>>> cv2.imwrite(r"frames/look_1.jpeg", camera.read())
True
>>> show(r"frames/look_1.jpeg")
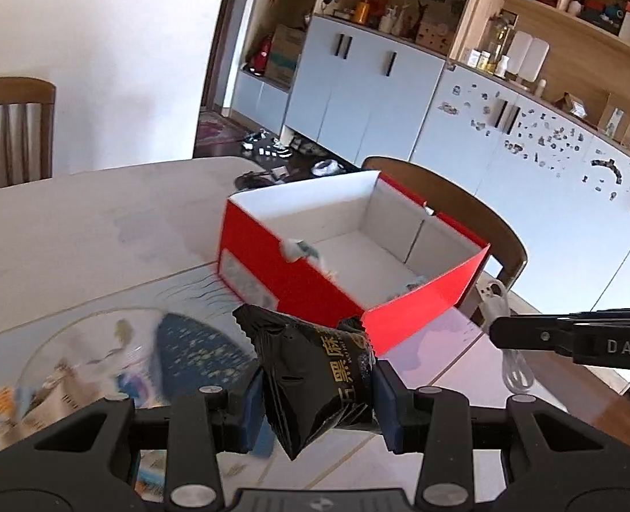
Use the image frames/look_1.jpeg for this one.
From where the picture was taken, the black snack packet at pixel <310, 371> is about 0.13 metres away.
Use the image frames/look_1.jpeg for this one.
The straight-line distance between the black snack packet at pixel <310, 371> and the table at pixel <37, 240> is 0.50 metres.
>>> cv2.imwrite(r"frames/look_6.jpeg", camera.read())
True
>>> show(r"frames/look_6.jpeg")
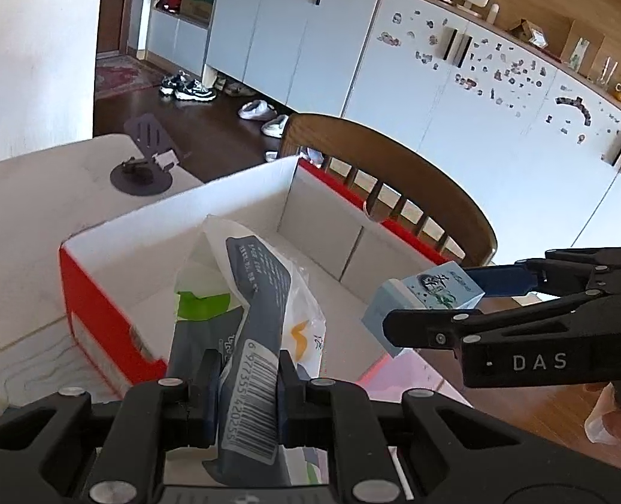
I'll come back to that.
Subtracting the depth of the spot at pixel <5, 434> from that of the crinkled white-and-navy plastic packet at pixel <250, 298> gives 0.07 metres.
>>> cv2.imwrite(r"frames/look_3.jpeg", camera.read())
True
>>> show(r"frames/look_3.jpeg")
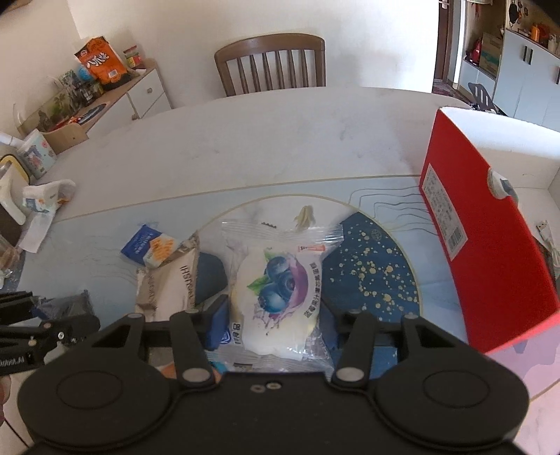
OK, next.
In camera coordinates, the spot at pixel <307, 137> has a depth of 0.37 metres.
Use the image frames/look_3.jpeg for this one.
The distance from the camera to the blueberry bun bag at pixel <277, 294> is 0.13 metres.
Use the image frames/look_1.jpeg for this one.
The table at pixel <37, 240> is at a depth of 0.48 metres.
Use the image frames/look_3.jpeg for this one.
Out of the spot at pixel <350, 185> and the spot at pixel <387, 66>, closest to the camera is the spot at pixel <350, 185>.
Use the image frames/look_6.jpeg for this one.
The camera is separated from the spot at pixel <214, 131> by 2.32 metres.
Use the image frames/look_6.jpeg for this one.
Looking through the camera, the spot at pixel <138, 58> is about 2.84 metres away.
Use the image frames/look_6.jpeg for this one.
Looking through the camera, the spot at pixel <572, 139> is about 1.54 metres away.
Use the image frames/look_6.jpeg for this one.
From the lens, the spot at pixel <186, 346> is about 0.13 metres away.
